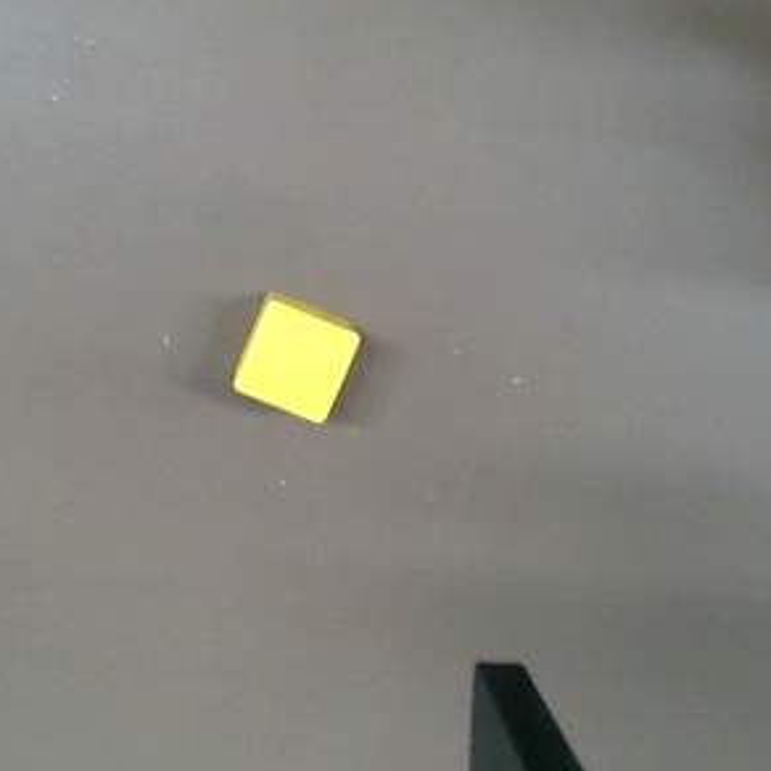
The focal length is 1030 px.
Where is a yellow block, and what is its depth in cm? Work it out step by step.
Pixel: (297, 357)
Endpoints: (276, 405), (318, 308)
Size in the image = √((318 - 276)² + (405 - 308)²) = 106 px
Actual size ≈ 5.3 cm
Distance from the camera = focal length · actual size / size in the image = 1030 · 5.3 / 106 = 51.5 cm
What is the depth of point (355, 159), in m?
0.544
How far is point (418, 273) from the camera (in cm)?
55.0
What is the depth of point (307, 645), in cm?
57.5
